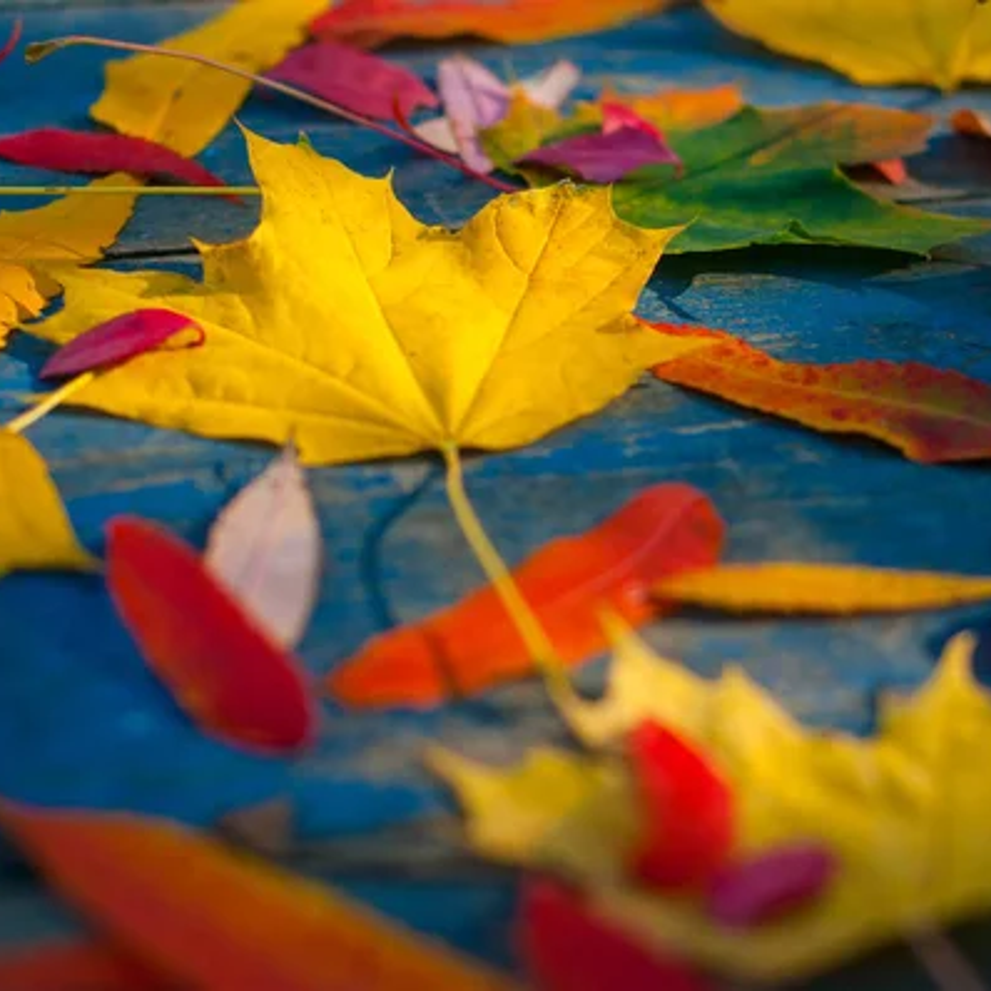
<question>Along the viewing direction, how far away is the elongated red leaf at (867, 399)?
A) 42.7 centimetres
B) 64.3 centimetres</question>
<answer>A)</answer>
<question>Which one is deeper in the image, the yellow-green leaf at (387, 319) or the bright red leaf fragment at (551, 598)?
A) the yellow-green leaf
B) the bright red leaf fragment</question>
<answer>A)</answer>
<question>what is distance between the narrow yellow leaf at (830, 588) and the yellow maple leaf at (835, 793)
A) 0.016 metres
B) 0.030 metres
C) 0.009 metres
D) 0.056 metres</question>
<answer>D)</answer>
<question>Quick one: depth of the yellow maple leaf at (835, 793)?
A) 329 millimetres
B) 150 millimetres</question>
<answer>A)</answer>
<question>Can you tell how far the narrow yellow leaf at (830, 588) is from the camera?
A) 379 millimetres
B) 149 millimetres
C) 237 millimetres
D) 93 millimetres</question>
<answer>A)</answer>
